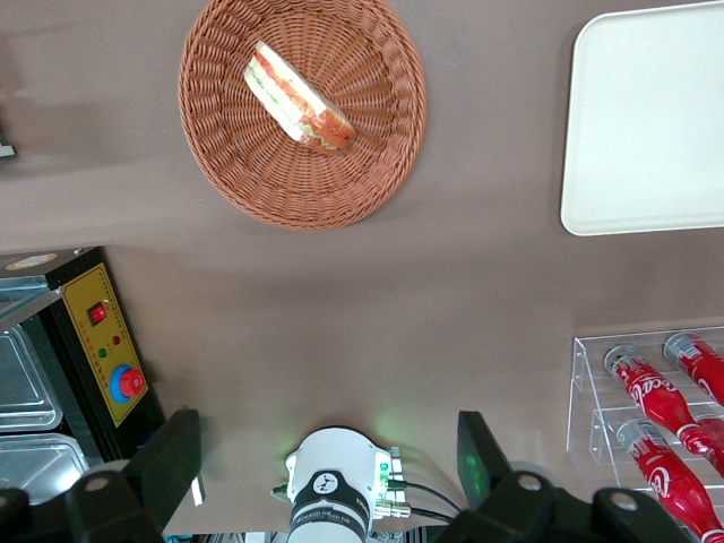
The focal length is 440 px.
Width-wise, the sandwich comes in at 5 centimeters.
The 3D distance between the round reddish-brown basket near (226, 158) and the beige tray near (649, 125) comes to 54 centimeters.
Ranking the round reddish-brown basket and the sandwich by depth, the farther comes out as the round reddish-brown basket.
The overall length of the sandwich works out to 15 centimeters.
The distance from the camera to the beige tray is 54 centimeters.
